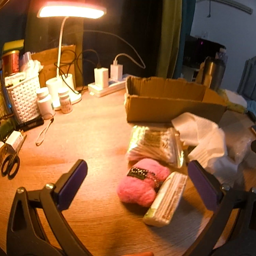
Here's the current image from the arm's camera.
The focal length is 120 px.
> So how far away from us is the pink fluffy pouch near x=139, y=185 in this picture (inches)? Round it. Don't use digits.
Five inches
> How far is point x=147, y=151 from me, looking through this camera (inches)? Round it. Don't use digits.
Seven inches
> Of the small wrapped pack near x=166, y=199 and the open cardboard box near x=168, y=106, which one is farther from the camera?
The open cardboard box
